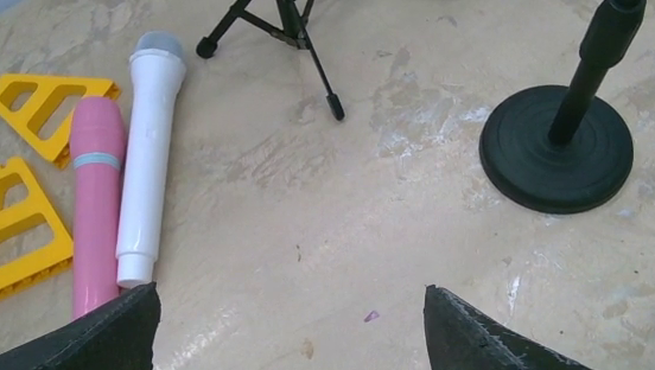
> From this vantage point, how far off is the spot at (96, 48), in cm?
approx. 52.8 centimetres
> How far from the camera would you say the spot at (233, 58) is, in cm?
approx. 49.4 centimetres
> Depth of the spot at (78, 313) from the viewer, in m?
approx. 0.356 metres
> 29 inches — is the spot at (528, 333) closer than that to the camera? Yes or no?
yes
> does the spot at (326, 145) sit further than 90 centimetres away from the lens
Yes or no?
no
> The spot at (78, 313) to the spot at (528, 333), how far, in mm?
approx. 313 millimetres
